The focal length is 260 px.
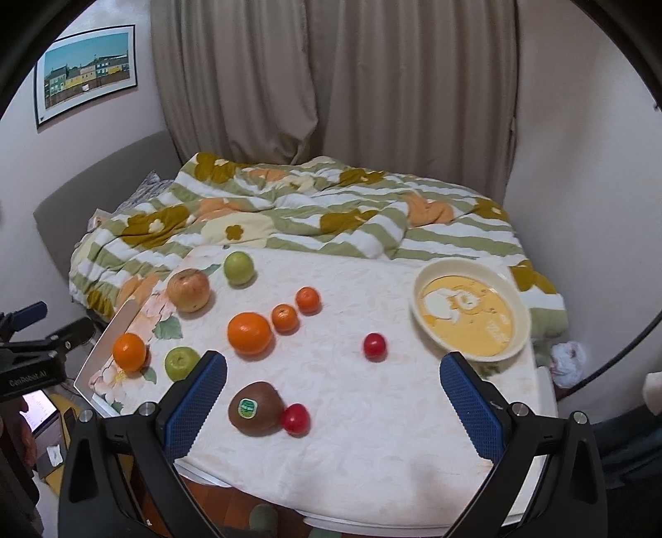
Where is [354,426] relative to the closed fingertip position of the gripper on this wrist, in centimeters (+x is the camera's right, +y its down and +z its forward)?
(2.3, 12.1, 11.6)

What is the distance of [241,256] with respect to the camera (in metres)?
0.385

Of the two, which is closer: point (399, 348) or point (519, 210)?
point (399, 348)

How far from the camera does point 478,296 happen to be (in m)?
0.371

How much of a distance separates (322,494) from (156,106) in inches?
79.95

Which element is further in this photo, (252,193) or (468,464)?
(252,193)

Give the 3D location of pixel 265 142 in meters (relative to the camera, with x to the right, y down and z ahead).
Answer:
(-0.384, -0.808, 1.272)

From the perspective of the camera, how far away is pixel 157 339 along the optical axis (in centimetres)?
32.3

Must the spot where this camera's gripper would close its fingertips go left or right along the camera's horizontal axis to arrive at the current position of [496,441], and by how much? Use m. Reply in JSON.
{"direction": "right", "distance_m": 0.051}

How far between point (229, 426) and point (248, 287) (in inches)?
8.99

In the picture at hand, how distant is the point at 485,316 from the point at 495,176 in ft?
4.120

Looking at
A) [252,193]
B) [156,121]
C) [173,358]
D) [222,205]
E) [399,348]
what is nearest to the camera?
[173,358]

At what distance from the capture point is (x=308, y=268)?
0.436m

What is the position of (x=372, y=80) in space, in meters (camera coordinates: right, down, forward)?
(0.215, -1.078, 1.030)

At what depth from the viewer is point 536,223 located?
83.4 cm

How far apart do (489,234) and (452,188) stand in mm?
444

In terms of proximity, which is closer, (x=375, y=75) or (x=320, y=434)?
(x=320, y=434)

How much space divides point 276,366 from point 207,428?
0.120 meters

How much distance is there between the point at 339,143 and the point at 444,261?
3.994 feet

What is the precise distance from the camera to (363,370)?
29.7 cm

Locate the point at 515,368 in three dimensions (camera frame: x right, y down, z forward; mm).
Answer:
(258, 120, 274)

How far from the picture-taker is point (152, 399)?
251 mm

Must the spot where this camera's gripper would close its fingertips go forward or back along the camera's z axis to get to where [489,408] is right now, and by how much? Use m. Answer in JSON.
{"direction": "back", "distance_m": 0.064}

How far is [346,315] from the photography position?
0.361 m

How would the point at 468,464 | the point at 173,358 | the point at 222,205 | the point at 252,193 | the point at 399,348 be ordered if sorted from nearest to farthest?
the point at 468,464
the point at 173,358
the point at 399,348
the point at 222,205
the point at 252,193

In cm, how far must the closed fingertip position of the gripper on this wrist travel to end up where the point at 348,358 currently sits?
19.1

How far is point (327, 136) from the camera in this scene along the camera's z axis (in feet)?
4.218
